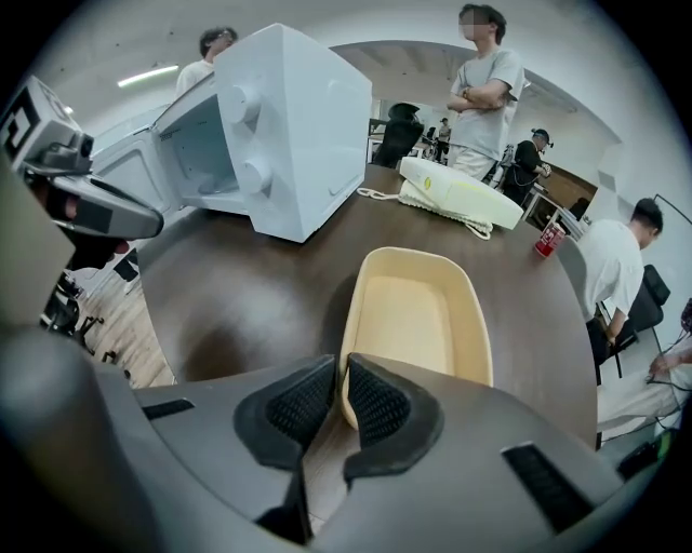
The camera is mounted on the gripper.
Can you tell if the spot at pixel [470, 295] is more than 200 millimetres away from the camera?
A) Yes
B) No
B)
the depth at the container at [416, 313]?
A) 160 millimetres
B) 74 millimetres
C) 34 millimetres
A)
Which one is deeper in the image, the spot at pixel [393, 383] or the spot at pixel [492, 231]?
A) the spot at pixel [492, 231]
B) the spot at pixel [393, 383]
A)
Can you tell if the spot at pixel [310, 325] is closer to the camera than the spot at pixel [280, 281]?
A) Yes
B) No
A)
